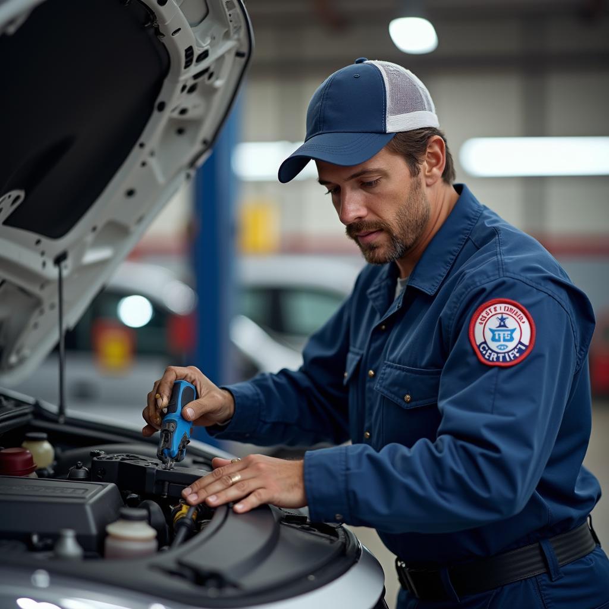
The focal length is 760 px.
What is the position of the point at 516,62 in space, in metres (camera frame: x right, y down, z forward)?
(2.68, -3.07, 9.62)

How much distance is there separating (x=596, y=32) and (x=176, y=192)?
8.79m

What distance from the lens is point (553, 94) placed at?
9578 millimetres

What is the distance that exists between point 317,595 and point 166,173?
123cm

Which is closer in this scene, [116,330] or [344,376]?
[344,376]

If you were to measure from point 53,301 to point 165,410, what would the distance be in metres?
0.74

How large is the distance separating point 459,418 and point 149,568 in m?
0.52

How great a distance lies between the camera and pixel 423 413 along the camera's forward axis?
1.43m

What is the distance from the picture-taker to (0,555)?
113cm

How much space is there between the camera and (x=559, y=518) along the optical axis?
1.40 meters

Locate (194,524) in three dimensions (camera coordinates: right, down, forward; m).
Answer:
(-0.20, 0.39, 1.36)

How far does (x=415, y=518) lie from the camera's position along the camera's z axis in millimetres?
1202

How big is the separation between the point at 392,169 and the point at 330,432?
2.44ft

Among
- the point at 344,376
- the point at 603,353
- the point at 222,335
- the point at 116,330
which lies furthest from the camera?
the point at 603,353

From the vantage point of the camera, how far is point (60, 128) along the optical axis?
65.0 inches

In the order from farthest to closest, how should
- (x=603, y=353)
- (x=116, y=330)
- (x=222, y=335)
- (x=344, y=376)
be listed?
(x=603, y=353) → (x=116, y=330) → (x=222, y=335) → (x=344, y=376)

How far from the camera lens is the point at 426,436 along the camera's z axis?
4.67 feet

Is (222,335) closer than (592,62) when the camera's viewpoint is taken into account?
Yes

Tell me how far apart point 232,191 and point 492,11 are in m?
6.73

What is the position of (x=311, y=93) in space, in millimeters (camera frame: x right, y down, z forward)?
(90, -2770, 9969)

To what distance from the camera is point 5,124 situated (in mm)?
1517

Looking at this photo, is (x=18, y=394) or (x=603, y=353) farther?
(x=603, y=353)

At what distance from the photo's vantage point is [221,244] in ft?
13.5
